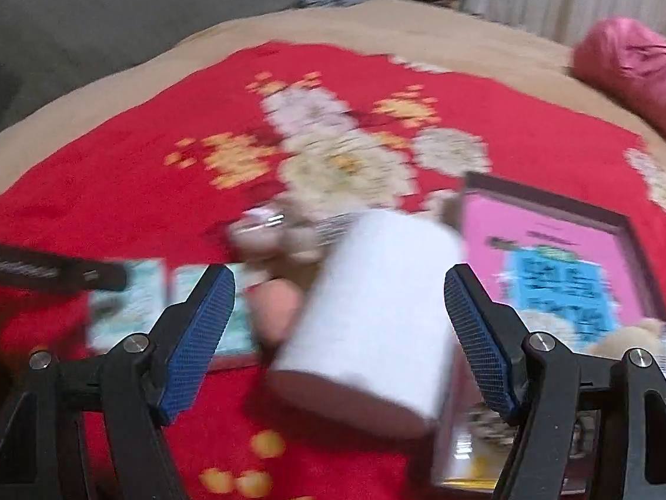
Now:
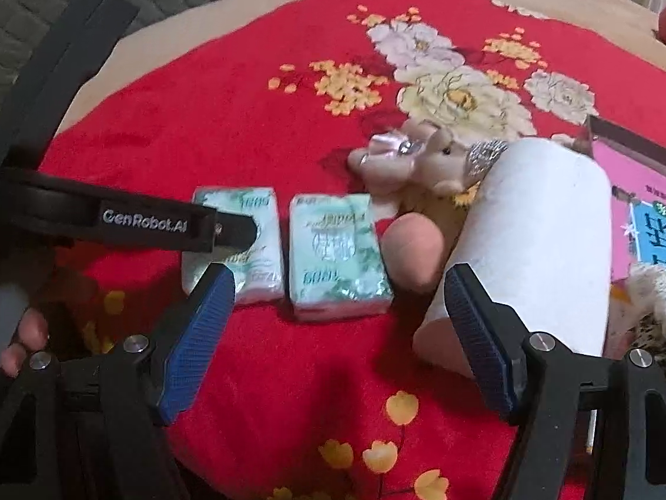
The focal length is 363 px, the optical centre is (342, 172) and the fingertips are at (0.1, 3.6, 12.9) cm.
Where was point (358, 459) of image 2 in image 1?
[234, 486]
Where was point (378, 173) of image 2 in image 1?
[251, 244]
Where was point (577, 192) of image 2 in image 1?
[413, 258]
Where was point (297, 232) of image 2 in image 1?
[176, 298]
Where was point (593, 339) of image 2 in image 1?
[422, 391]
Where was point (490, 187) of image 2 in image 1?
[331, 258]
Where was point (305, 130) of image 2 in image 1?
[193, 205]
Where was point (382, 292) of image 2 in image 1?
[249, 347]
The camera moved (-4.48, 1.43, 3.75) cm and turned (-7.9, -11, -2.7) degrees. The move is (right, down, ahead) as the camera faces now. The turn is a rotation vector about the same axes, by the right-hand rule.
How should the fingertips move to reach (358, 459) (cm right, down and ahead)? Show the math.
In image 1: (234, 486)
Lens distortion: too large to triangulate
Depth ≈ 13.1 cm
Right of the camera ≈ 0.7 cm
Down from the camera ≈ 13.5 cm
Offset = (right, down, depth) - fingertips = (0.7, 13.5, 13.1) - (0.1, 3.6, 12.9) = (0.6, 9.9, 0.2) cm
Between the fingers? no
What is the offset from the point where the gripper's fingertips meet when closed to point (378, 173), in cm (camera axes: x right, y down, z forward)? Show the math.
In image 1: (251, 244)
Lens distortion: too large to triangulate
Depth ≈ 24.9 cm
Right of the camera = (x - centre x) × depth / focal length = (378 - 342) × 24.9 / 363 = 2.5 cm
Down from the camera = (y - centre y) × depth / focal length = (173 - 172) × 24.9 / 363 = 0.1 cm
Offset = (right, down, depth) - fingertips = (2.5, 0.1, 24.9) - (0.1, 3.6, 12.9) = (2.4, -3.5, 12.0) cm
Between the fingers? no
